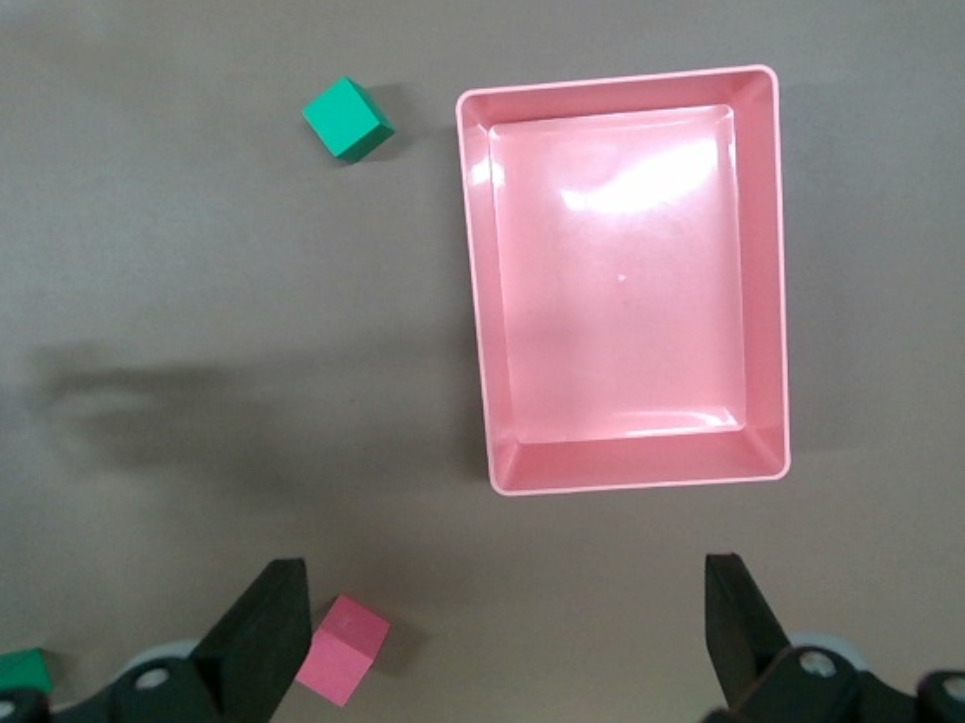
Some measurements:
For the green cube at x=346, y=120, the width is 5.8 cm.
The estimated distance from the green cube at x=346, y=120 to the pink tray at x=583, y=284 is 24.9 cm.
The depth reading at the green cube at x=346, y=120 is 56.4 cm.
